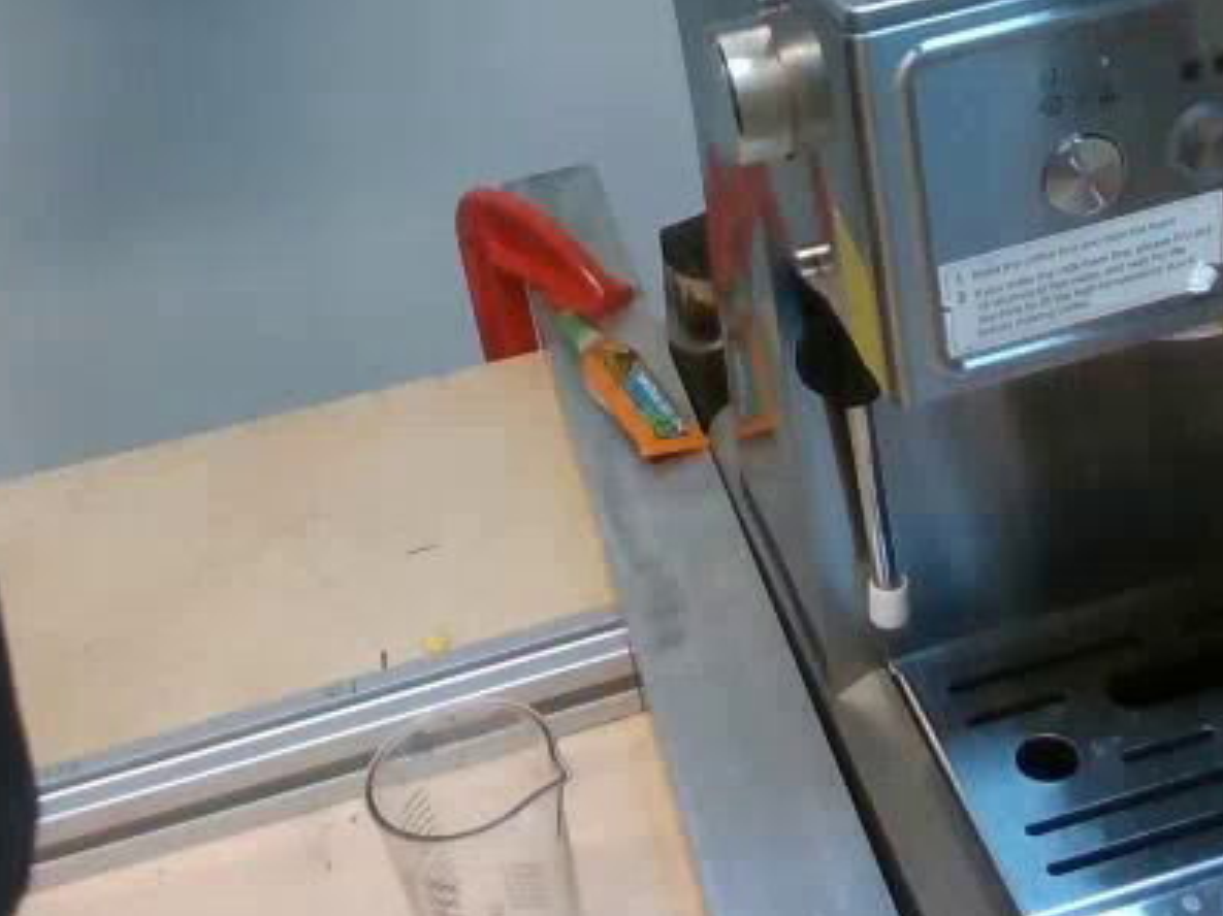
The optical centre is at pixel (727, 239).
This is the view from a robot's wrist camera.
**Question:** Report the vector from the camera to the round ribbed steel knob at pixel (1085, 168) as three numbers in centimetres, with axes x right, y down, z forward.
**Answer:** [7.9, -1.6, 41.5]

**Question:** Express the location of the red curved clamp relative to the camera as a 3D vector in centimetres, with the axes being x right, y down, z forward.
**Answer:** [-10.1, 0.1, 87.8]

